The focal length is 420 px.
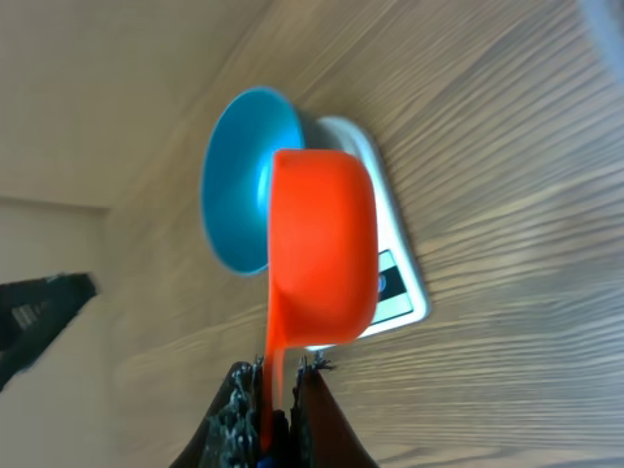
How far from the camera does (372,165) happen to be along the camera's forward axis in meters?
0.374

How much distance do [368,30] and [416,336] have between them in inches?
11.46

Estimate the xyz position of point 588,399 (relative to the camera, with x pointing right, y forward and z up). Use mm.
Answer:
(170, 269, -102)

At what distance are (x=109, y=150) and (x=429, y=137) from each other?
2.118ft

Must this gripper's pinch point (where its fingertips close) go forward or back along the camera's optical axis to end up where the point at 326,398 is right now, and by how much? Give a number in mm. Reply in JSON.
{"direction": "back", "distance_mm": 19}

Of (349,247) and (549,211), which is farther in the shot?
(549,211)

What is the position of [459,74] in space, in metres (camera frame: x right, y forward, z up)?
(0.117, 0.340, 0.127)

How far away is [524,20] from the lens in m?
0.305

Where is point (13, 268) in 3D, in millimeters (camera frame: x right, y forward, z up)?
(-646, 873, -75)

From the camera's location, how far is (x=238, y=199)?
453 millimetres

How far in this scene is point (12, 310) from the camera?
0.709 feet

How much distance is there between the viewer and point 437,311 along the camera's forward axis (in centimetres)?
34.7

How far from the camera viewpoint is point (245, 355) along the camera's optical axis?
0.550m

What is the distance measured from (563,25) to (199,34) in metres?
0.449

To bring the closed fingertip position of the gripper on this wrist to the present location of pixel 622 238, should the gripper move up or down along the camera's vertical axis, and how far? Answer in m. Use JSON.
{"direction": "up", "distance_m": 0.032}

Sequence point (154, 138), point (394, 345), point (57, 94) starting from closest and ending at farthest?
point (394, 345) → point (57, 94) → point (154, 138)

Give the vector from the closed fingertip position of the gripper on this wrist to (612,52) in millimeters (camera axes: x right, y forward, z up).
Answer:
(147, 110, 120)

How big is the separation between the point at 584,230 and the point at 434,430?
190mm

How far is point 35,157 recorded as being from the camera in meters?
0.755

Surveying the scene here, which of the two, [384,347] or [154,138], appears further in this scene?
[154,138]

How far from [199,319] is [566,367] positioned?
0.502m

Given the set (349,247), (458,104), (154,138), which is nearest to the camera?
(349,247)

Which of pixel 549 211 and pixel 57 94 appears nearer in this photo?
pixel 549 211

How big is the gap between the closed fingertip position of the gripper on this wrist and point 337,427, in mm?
31

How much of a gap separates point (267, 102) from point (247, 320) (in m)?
0.291

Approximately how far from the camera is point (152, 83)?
639mm

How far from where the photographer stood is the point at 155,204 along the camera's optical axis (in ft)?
2.616
